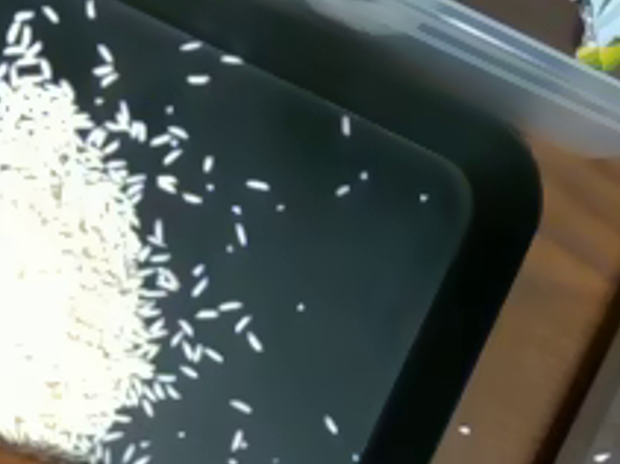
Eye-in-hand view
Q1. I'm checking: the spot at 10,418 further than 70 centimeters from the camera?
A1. nope

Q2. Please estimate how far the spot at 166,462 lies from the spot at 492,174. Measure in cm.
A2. It's about 14 centimeters.

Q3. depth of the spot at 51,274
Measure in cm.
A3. Roughly 30 centimeters.

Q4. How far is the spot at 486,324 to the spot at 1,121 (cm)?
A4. They're about 16 centimeters apart.

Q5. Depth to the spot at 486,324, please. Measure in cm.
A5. Depth: 29 centimeters.

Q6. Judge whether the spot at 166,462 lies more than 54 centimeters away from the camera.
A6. nope

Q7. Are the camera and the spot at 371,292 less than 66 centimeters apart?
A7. yep

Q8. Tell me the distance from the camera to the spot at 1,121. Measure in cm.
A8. Approximately 30 centimeters.

